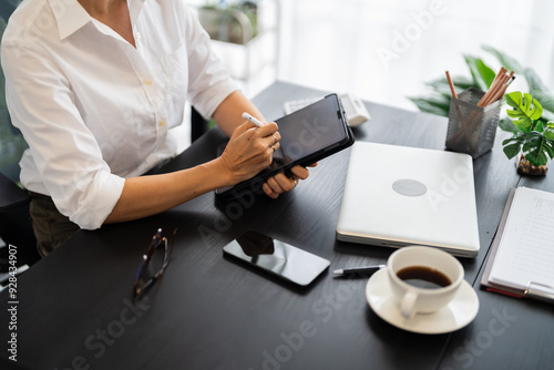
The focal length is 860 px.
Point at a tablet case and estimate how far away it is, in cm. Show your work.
Pixel: (286, 168)
Opposite edges: (221, 198), (350, 127)
Span in the image = sqrt((350 - 221)^2 + (198 - 127)^2) = 147 px
Real span: about 25.1 cm
Depth = focal length * real span / span in the image = 860 * 25.1 / 147 = 146.8 cm
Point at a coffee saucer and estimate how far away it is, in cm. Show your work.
Pixel: (422, 320)
Opposite edges: (367, 298), (474, 317)
Span in the image = sqrt((474 - 367)^2 + (317 - 298)^2) = 109 px
Real span: about 15.5 cm
Depth = focal length * real span / span in the image = 860 * 15.5 / 109 = 122.3 cm
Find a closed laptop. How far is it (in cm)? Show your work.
Pixel: (409, 198)
Opposite edges: (345, 187), (475, 211)
Span in the image = sqrt((475 - 345)^2 + (211 - 187)^2) = 132 px
Real span: about 21.8 cm
Depth = focal length * real span / span in the image = 860 * 21.8 / 132 = 142.0 cm
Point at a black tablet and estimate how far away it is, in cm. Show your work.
Pixel: (303, 142)
Opposite edges: (224, 197), (344, 110)
Span in the image = sqrt((344 - 224)^2 + (197 - 110)^2) = 148 px
Real span: about 25.3 cm
Depth = focal length * real span / span in the image = 860 * 25.3 / 148 = 147.0 cm
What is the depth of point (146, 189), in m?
1.401
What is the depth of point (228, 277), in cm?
129.0
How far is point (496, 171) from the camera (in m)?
1.544
